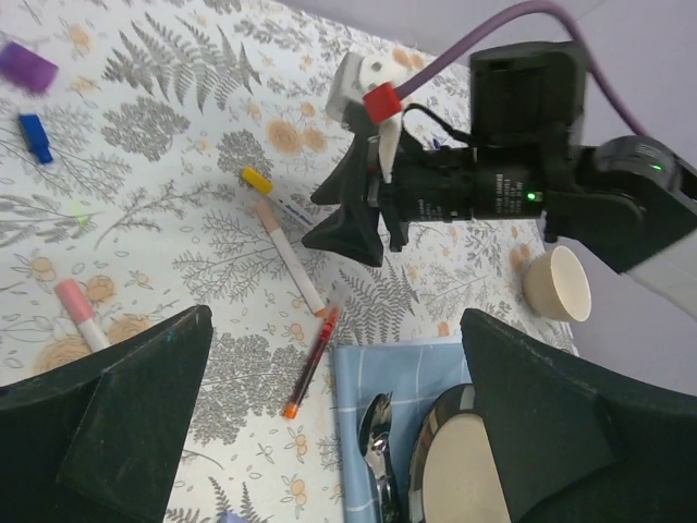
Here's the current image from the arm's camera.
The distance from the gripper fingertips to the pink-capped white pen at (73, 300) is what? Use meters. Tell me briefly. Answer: About 0.220 meters straight-line.
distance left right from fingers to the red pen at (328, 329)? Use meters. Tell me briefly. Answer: 0.010 meters to the left.
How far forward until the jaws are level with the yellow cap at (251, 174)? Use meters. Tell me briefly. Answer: Something like 0.239 meters.
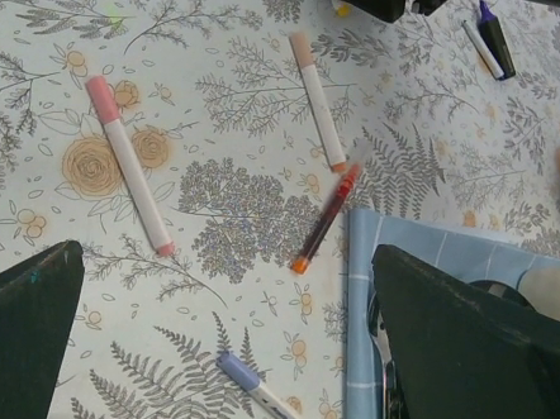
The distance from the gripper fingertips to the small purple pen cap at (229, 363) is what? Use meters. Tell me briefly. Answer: About 0.203 meters straight-line.
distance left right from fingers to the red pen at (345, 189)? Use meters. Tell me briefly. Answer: 0.094 meters to the right.
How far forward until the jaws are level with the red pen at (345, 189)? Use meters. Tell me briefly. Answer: Something like 0.185 meters.
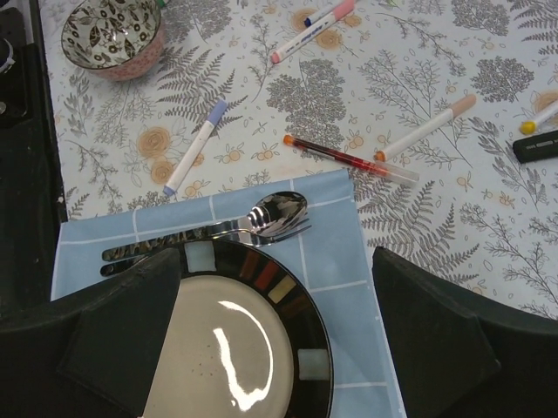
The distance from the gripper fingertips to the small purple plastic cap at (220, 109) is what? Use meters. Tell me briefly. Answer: About 0.278 meters straight-line.
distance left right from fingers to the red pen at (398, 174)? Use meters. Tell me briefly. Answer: 0.116 meters to the right.
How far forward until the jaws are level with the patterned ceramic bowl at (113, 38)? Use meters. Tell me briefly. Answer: Something like 0.356 meters.
